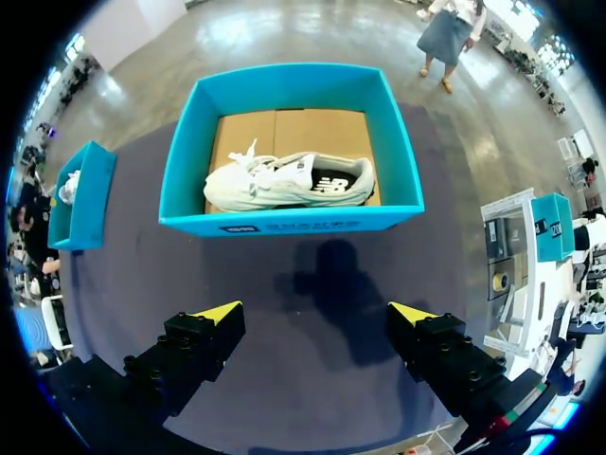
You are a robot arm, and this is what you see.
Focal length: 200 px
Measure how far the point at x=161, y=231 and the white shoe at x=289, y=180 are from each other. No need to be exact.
33 cm

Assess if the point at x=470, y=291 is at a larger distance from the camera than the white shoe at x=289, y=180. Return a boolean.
true

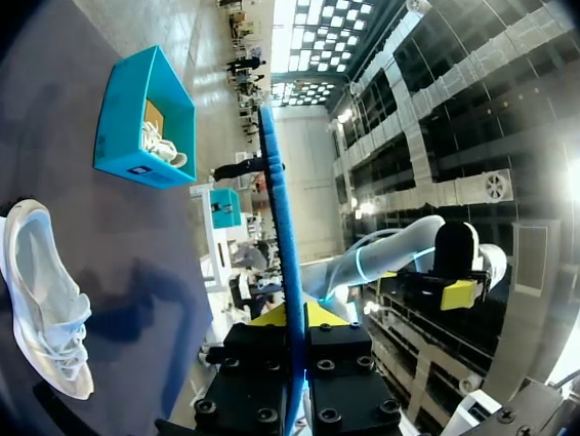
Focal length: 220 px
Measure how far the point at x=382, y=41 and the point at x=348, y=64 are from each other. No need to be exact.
227 cm

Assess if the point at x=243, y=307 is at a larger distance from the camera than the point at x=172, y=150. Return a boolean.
true

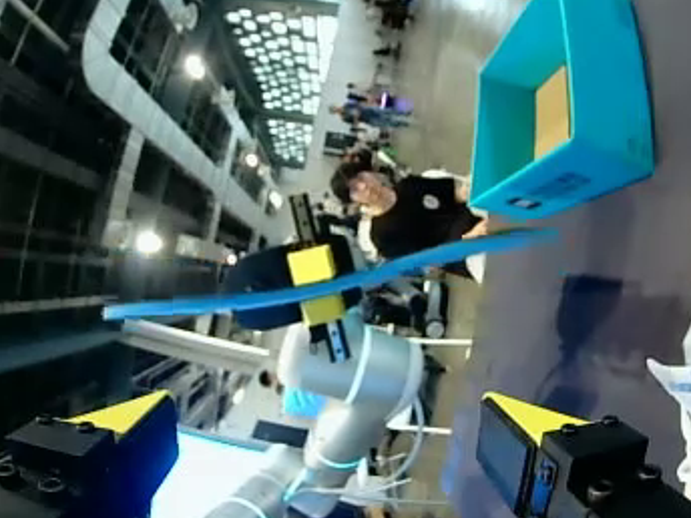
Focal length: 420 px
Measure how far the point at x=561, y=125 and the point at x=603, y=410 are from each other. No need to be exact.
50 cm

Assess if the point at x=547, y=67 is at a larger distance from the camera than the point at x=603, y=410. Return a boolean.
true

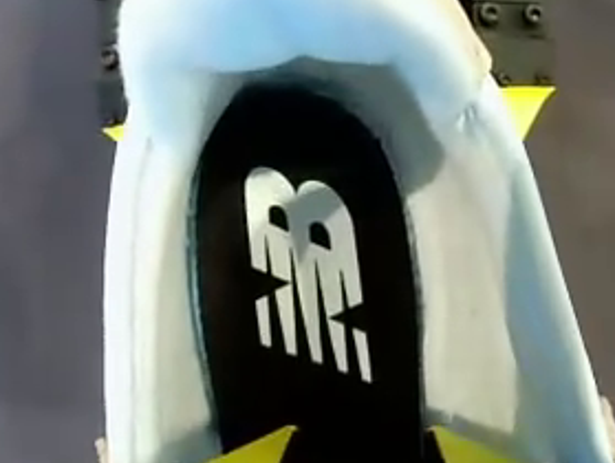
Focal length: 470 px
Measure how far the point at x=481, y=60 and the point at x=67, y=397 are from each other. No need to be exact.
19 cm

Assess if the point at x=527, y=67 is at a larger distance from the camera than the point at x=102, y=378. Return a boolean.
false

